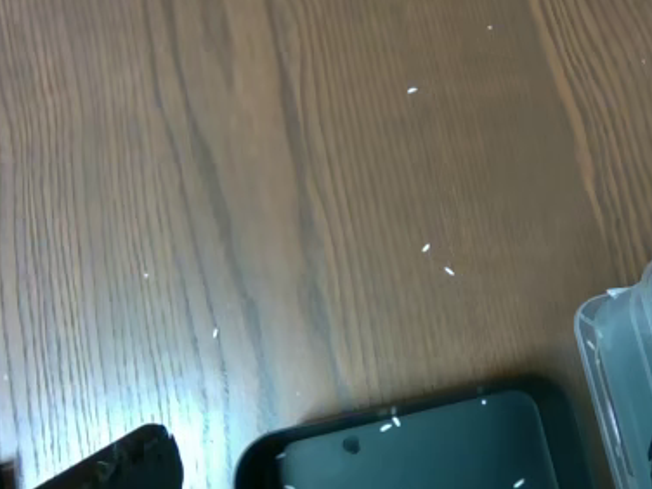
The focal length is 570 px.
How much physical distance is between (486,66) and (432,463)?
0.265 m

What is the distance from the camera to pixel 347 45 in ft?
1.294

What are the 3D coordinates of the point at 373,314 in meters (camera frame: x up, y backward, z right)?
(-0.044, -0.349, 0.030)

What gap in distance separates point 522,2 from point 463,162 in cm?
13.4

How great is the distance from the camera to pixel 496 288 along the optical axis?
34.6cm

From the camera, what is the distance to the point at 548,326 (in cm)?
33.8

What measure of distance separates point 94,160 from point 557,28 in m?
0.329

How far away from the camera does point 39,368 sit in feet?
1.170

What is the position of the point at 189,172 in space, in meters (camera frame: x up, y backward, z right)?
(0.046, -0.380, -0.086)

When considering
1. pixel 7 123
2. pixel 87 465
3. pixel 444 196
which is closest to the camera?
pixel 87 465

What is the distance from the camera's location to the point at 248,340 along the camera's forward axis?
0.351 m

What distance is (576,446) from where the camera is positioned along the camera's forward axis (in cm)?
31.8

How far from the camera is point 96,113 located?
395mm

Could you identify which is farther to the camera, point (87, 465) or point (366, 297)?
point (366, 297)

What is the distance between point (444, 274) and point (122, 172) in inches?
8.51

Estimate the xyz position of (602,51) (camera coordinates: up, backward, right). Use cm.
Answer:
(13.9, -38.0, 19.8)

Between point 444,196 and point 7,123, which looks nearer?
point 444,196

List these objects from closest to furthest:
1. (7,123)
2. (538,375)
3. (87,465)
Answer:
(87,465), (538,375), (7,123)

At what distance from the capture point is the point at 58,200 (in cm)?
38.2

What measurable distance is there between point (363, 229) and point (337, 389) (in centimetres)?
10.0

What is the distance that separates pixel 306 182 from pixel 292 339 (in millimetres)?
100

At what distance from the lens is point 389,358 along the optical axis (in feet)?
1.120

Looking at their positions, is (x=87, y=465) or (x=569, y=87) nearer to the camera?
(x=87, y=465)
